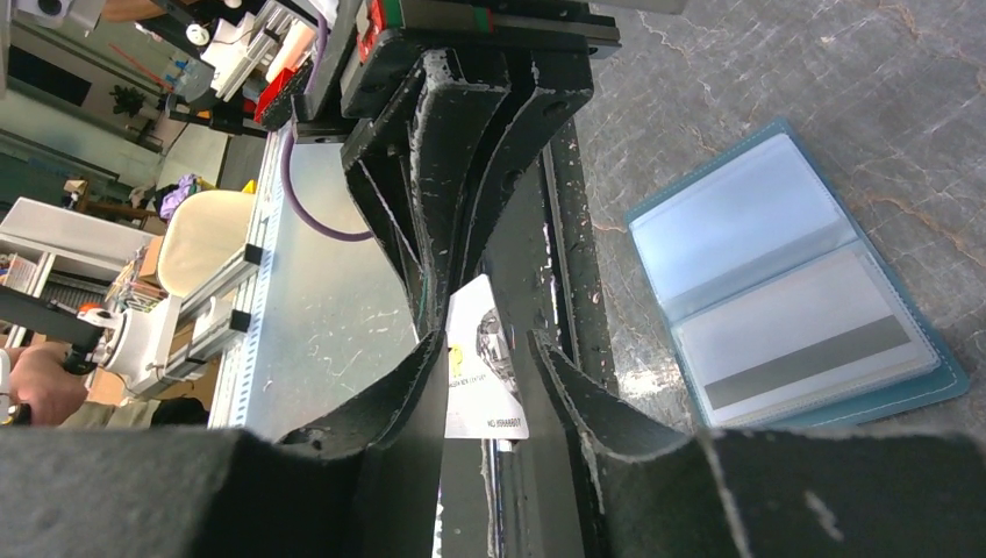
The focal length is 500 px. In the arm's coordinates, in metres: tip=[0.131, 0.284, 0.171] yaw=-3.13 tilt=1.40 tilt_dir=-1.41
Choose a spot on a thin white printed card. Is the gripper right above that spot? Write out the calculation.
Thin white printed card: pixel (483, 360)
Where the gripper would land: (510, 348)
Error right in the image ≈ -0.018 m
Error up in the image ≈ 0.001 m
Image right, in the arm's axes = (cos(yaw), sin(yaw)) = (cos(-3.13), sin(-3.13)) = (-1.000, -0.012)
Image up, in the arm's axes = (-sin(yaw), cos(yaw)) = (0.012, -1.000)
Move = error right × image right + error up × image up = -0.018 × (-1.000, -0.012) + 0.001 × (0.012, -1.000) = (0.018, -0.001) m
New position = tip + move = (0.131, 0.284) + (0.018, -0.001) = (0.149, 0.283) m
Length of the move = √(0.018² + (-0.001)²) = 0.018 m
Lined up (within 0.02 m)? 0.018 < 0.02, so yes
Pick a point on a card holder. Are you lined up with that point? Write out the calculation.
Card holder: pixel (791, 291)
Where the gripper would land: (510, 348)
Error right in the image ≈ 0.062 m
Error up in the image ≈ 0.050 m
Image right, in the arm's axes = (cos(yaw), sin(yaw)) = (cos(-3.13), sin(-3.13)) = (-1.000, -0.012)
Image up, in the arm's axes = (-sin(yaw), cos(yaw)) = (0.012, -1.000)
Move = error right × image right + error up × image up = 0.062 × (-1.000, -0.012) + 0.050 × (0.012, -1.000) = (-0.061, -0.051) m
New position = tip + move = (0.131, 0.284) + (-0.061, -0.051) = (0.070, 0.233) m
Length of the move = √((-0.061)² + (-0.051)²) = 0.080 m
Lined up (within 0.02 m)? 0.080 ≥ 0.02, so no
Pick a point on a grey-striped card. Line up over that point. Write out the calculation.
Grey-striped card: pixel (808, 360)
Where the gripper would land: (510, 348)
Error right in the image ≈ 0.060 m
Error up in the image ≈ 0.016 m, ignoring height (the point only appears below the landing spot because of the viewpoint)
Image right, in the arm's axes = (cos(yaw), sin(yaw)) = (cos(-3.13), sin(-3.13)) = (-1.000, -0.012)
Image up, in the arm's axes = (-sin(yaw), cos(yaw)) = (0.012, -1.000)
Move = error right × image right + error up × image up = 0.060 × (-1.000, -0.012) + 0.016 × (0.012, -1.000) = (-0.060, -0.017) m
New position = tip + move = (0.131, 0.284) + (-0.060, -0.017) = (0.071, 0.267) m
Length of the move = √((-0.060)² + (-0.017)²) = 0.062 m
Lined up to begin with (within 0.02 m)? 0.062 ≥ 0.02, so no
